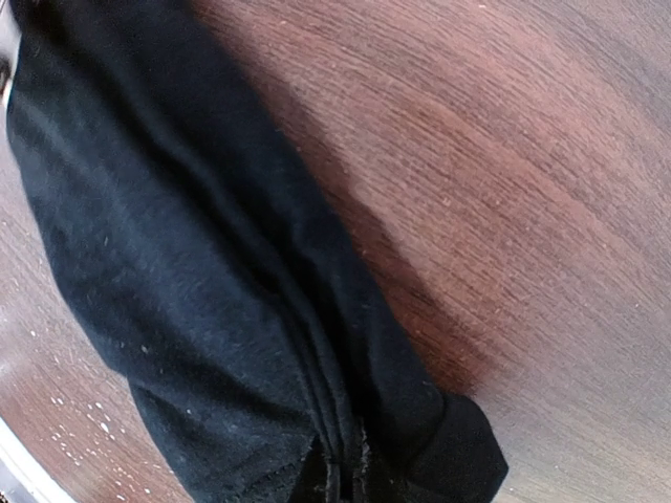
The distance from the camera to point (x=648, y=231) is 6.5 centimeters.
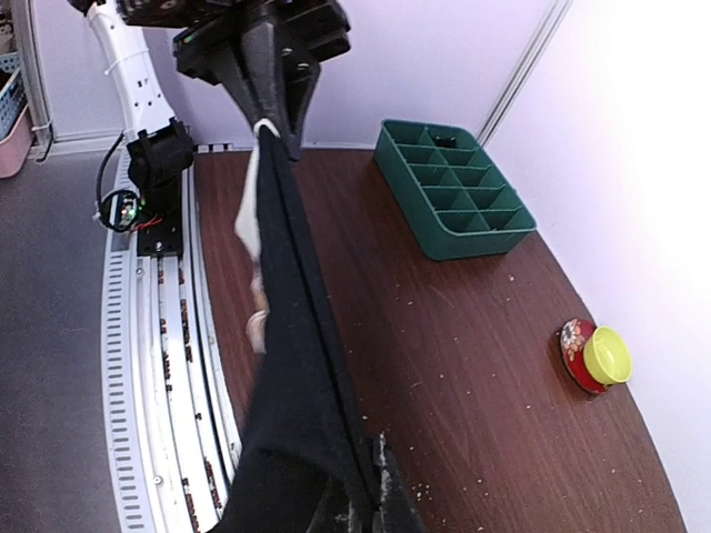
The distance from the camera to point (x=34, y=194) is 45.9 centimeters.
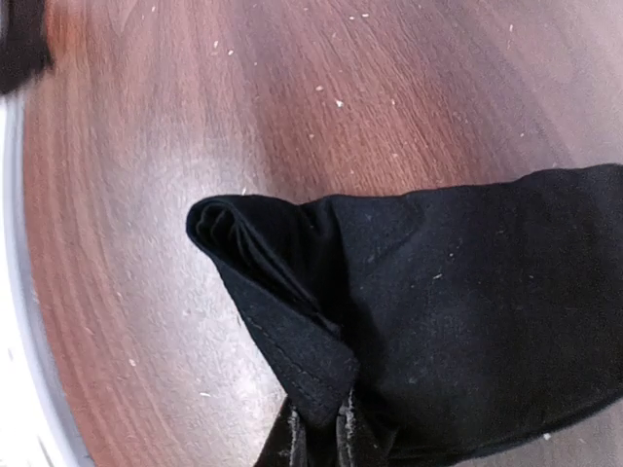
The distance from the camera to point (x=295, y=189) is 11.1 centimeters.
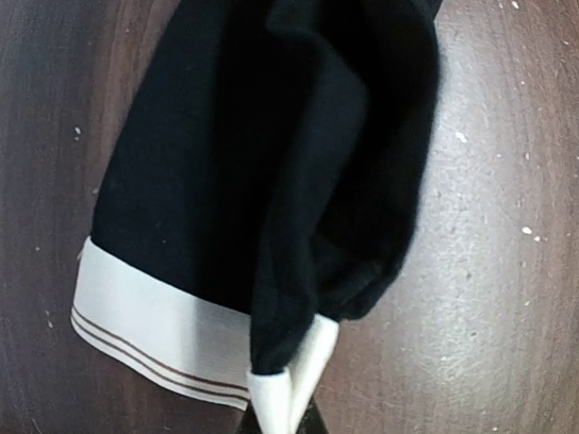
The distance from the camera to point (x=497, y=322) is 13.2 centimeters.
